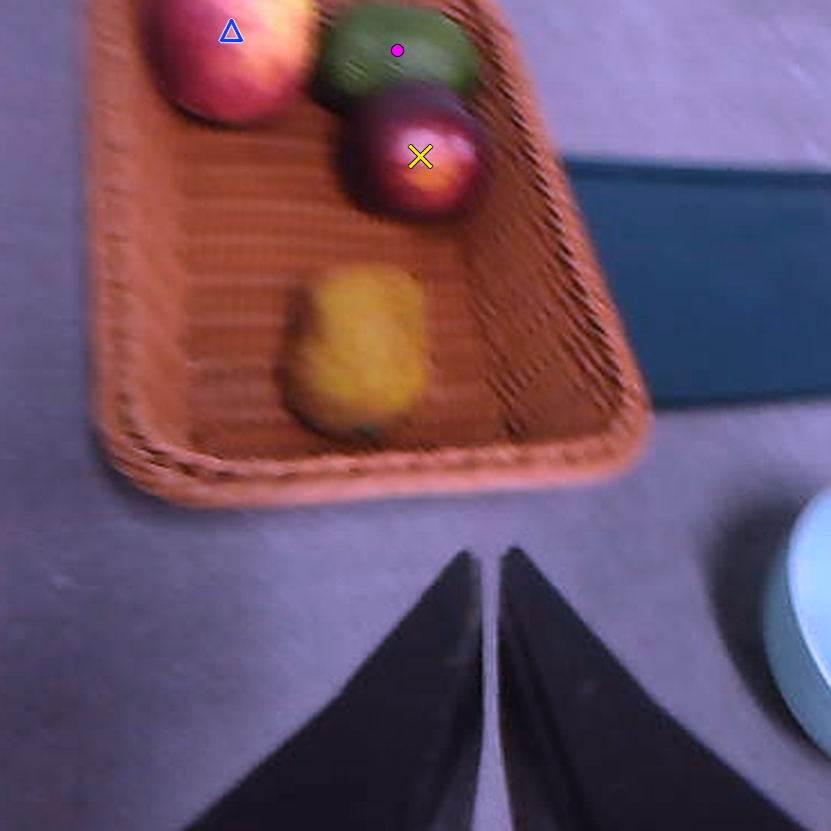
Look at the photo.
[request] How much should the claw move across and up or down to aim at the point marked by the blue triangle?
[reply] Left: 11.1 centimetres / up: 4.0 centimetres
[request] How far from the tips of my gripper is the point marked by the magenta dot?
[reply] Roughly 38.8 centimetres
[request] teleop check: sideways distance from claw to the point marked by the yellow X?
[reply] Left: 3.2 centimetres
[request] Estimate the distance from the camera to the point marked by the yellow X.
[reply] Roughly 43.9 centimetres
